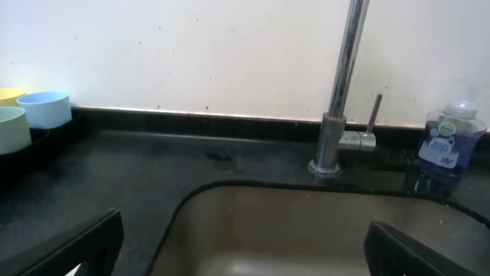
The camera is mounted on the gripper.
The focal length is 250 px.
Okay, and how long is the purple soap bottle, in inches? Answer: 5.3 inches
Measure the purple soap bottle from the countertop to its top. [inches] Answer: 4.4 inches
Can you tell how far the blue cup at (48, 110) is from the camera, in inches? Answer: 17.0 inches
